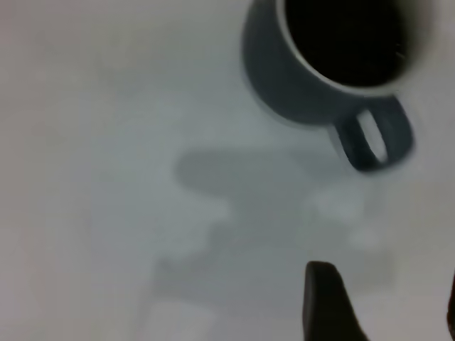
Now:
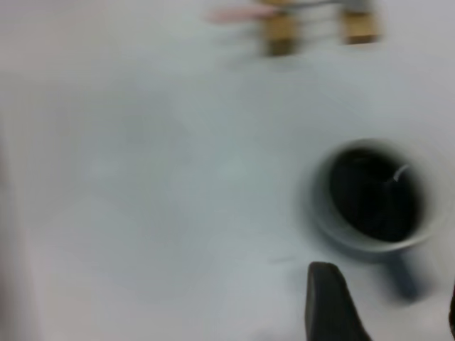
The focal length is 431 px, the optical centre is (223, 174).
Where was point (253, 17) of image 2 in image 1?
out of view
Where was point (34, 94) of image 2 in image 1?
out of view
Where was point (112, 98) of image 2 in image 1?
out of view
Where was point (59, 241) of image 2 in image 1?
out of view
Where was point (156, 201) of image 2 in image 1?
out of view
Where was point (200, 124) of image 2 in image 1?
out of view
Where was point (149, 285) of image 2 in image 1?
[33, 37]
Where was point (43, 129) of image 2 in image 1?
out of view
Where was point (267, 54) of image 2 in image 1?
out of view
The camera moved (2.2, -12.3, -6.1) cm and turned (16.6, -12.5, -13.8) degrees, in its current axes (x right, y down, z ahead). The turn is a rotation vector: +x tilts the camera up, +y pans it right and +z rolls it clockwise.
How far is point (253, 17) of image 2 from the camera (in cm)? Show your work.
Same point in image 1: out of view, so can't triangulate
Depth ≈ 44.6 cm
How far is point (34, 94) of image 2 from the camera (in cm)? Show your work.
Same point in image 1: out of view, so can't triangulate
Depth ≈ 43.7 cm
